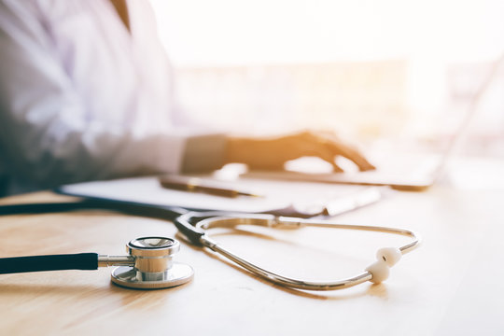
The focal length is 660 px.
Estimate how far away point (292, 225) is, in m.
0.464
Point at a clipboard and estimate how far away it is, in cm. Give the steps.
Position in the image: (243, 203)
Edge pixels: (58, 189), (380, 198)
Size in pixels = √((380 − 58)² + (198 − 189)²) = 322 px
True size ≈ 28.1 cm
Distance from the camera = focal length × true size / size in pixels = 660 × 28.1 / 322 = 57.6 cm
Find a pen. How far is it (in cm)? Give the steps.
Position in the image: (199, 187)
Edge pixels: (160, 179), (259, 196)
Size in pixels = √((259 − 160)² + (196 − 179)²) = 100 px
True size ≈ 9.4 cm
Distance from the camera = focal length × true size / size in pixels = 660 × 9.4 / 100 = 62.0 cm
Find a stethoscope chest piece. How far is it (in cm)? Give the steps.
Position in the image: (152, 265)
Edge pixels: (112, 271), (191, 267)
Size in pixels = √((191 − 112)² + (271 − 267)²) = 79 px
True size ≈ 4.5 cm
Distance from the camera = focal length × true size / size in pixels = 660 × 4.5 / 79 = 37.6 cm
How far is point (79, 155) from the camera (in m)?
0.741
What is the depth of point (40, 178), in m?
0.734
